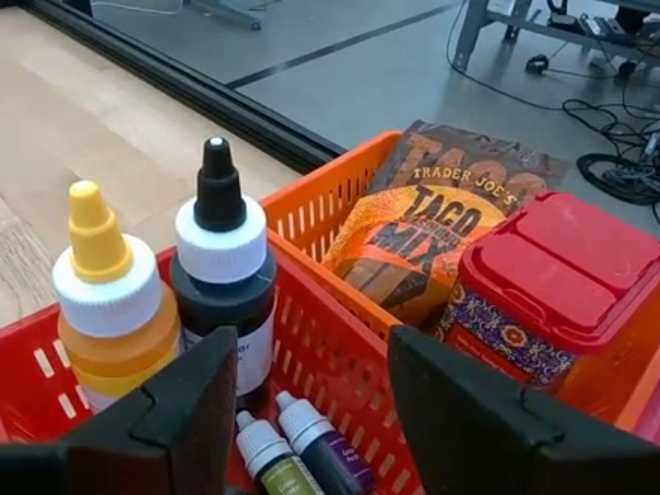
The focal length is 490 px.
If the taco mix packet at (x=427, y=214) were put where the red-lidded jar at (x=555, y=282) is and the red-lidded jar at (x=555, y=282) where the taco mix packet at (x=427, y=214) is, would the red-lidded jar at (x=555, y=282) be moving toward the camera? no
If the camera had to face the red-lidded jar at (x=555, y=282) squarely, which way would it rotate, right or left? right
